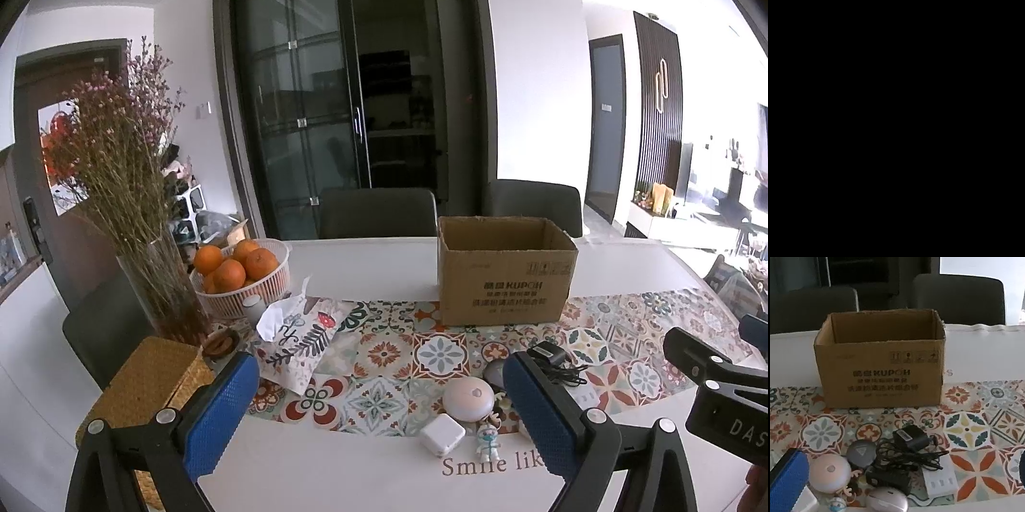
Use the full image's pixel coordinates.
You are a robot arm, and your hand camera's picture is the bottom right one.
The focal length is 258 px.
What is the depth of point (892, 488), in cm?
34.9
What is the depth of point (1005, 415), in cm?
49.5
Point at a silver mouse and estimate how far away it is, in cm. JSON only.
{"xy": [887, 503], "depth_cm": 32.3}
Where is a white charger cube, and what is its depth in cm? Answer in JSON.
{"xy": [805, 505], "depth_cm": 31.5}
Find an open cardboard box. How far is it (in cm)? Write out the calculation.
Pixel: (880, 365)
Edge pixels: (816, 361), (944, 357)
Size in the image = √((944 - 816)² + (361 - 357)²) = 128 px
Physical size ≈ 22.4 cm
Depth = focal length · physical size / size in the image = 258 · 22.4 / 128 = 45.1 cm
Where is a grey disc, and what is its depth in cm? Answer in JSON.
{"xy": [861, 453], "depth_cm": 39.5}
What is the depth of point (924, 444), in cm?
41.1
